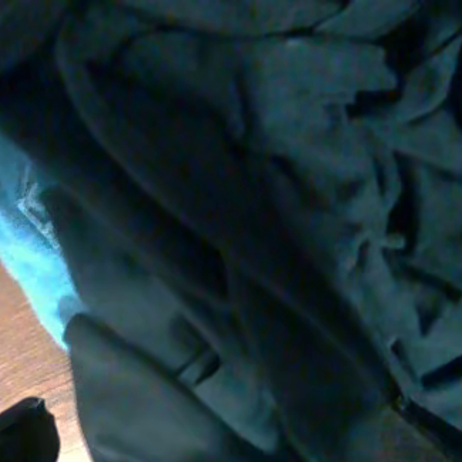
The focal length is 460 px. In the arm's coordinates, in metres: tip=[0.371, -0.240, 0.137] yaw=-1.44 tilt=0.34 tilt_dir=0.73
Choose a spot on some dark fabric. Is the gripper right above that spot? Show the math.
Dark fabric: at (356, 201)
Spot straight below the gripper: (246, 345)
Error right in the image: about 0.030 m
Error up in the image: about 0.044 m
Image right, in the arm's axes = (cos(yaw), sin(yaw)) = (cos(-1.44), sin(-1.44)) = (0.130, -0.991)
Image up, in the arm's axes = (-sin(yaw), cos(yaw)) = (0.991, 0.130)
Move = error right * image right + error up * image up = 0.030 * (0.130, -0.991) + 0.044 * (0.991, 0.130) = (0.048, -0.024) m
Goal = tip + move = (0.371, -0.240) + (0.048, -0.024) = (0.419, -0.264) m
Distance to move = sqrt(0.048^2 + (-0.024)^2) = 0.054 m
Lined up (within 0.02 m)? 0.054 >= 0.02, so no
